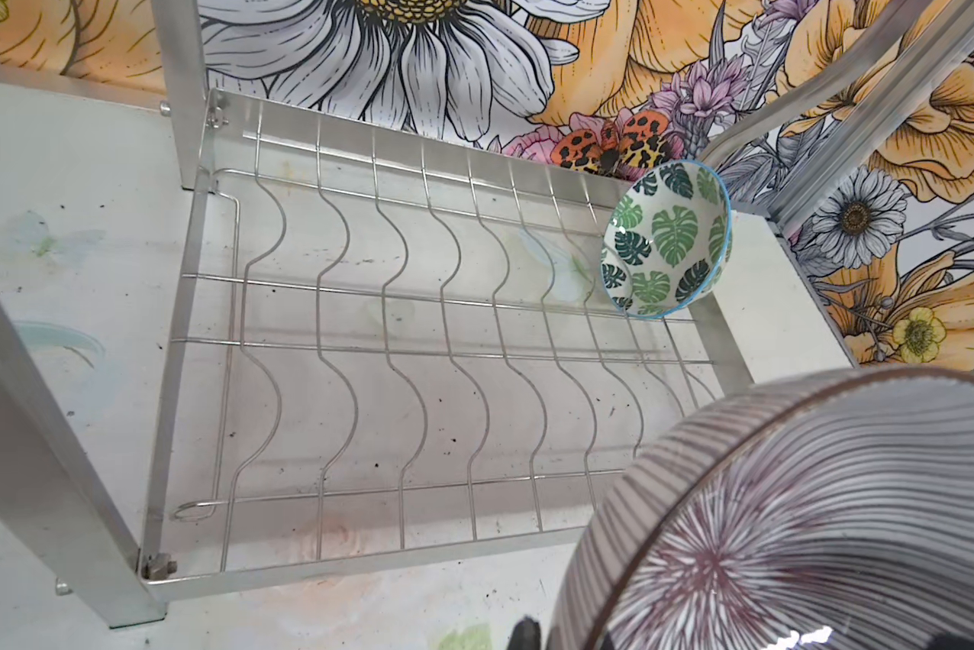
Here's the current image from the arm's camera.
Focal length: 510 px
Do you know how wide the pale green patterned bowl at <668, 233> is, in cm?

About 10.4 centimetres.

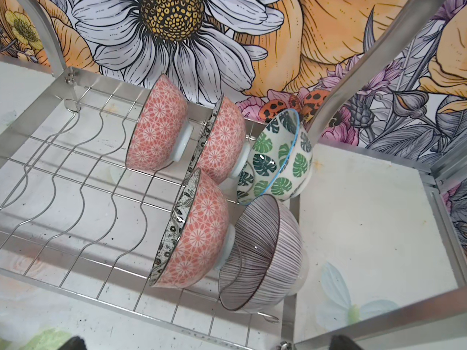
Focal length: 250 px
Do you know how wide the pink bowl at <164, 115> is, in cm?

About 4.6 centimetres.

